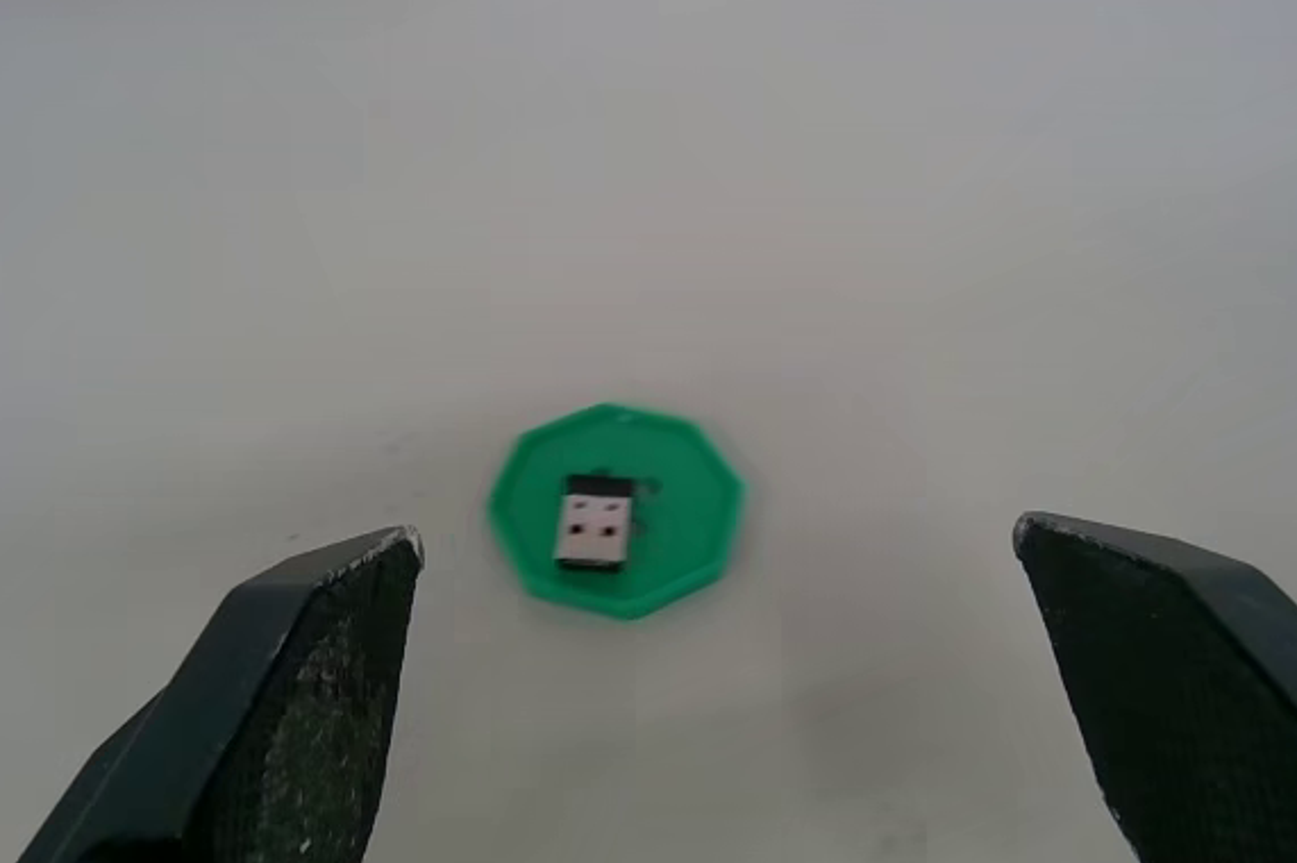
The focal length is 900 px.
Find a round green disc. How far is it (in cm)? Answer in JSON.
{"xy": [689, 489], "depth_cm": 16.7}
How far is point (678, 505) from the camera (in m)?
0.165
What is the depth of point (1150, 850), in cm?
7.8
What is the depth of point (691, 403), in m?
0.187
